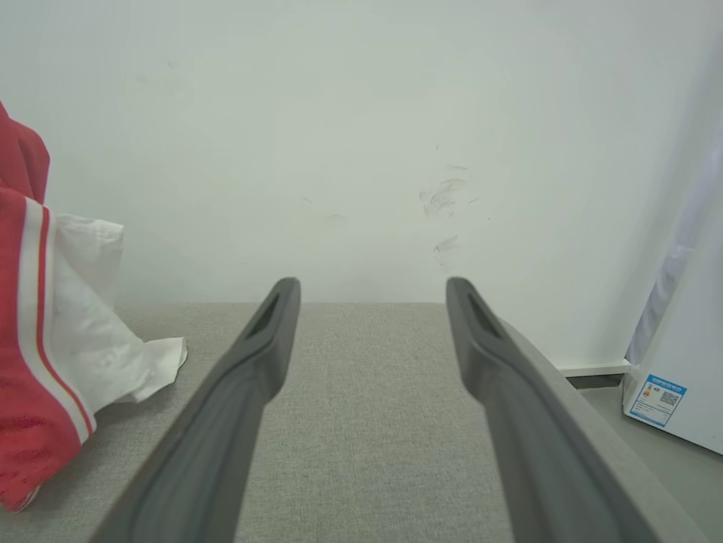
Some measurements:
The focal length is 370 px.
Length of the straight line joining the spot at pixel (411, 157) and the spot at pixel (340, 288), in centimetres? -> 26.7
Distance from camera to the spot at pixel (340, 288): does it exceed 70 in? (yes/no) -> no
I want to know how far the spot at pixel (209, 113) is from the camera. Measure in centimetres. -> 54.4
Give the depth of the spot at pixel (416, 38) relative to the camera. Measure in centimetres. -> 54.4
